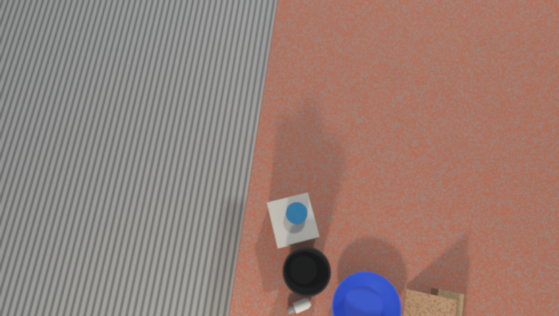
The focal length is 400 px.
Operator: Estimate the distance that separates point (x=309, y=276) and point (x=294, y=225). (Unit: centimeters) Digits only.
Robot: 11.7
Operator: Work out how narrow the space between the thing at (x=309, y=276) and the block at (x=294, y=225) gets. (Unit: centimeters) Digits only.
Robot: 1.2
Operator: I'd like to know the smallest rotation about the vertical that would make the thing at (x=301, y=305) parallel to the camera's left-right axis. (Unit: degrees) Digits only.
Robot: 22
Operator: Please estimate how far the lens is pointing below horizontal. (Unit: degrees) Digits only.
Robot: 76
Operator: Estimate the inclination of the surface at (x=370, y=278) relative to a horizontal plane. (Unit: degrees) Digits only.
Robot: 51
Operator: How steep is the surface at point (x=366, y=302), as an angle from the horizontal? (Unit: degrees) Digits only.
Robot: 0
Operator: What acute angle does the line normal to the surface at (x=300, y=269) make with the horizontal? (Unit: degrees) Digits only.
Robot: 90
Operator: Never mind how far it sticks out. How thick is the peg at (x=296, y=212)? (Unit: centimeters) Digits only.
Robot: 3.7
